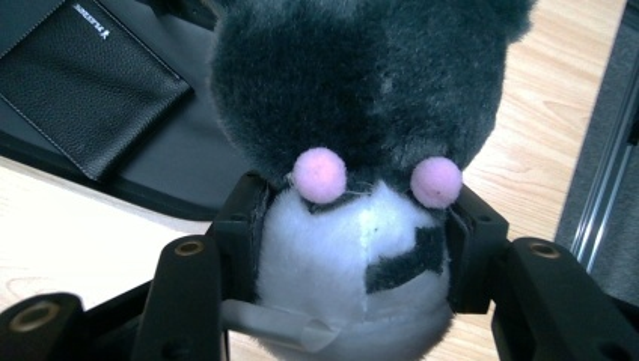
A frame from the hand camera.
[request] What's the z-distance of the grey-and-white plush toy at pixel (354, 97) from the camera in metres? A rough figure will do. Just the number.
[reply] 0.07
[request] Distance from camera to the point at (413, 164): does it exceed 0.099 meters? Write 1 for yes and 0 for no.
[reply] 0
[request] I'm wondering how far the point at (413, 164) is from the grey-and-white plush toy at pixel (354, 97). I need it in metres. A rough figure will do. Just the number.
[reply] 0.02
[request] What distance is the point at (195, 59) from the camera at in metres? A rough figure will do. Just the number.
[reply] 0.25
[request] checking depth order, the point at (547, 33) or the point at (476, 256) nearer the camera?
[reply] point at (476, 256)
[request] checking depth order, the point at (193, 125) or the point at (389, 27) nearer the camera?
[reply] point at (389, 27)
